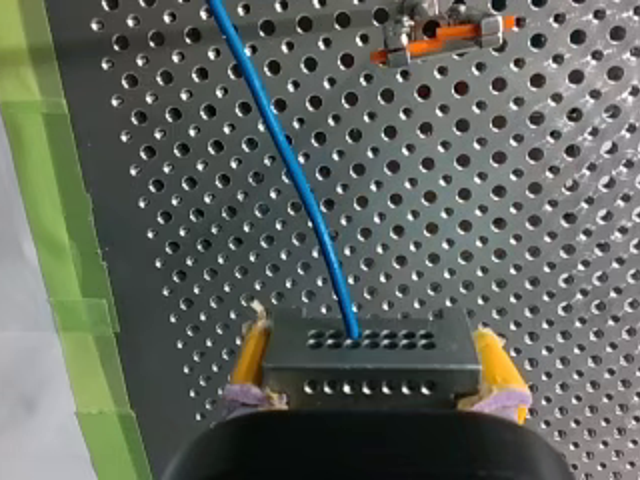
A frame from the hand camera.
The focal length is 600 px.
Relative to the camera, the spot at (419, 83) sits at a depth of 33 centimetres.
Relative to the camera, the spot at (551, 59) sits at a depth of 31 centimetres.
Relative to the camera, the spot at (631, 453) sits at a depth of 40 centimetres.
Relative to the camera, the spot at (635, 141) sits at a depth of 32 centimetres.
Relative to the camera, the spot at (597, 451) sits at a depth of 41 centimetres.
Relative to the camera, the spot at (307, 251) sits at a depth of 37 centimetres.
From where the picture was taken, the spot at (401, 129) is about 34 centimetres away.
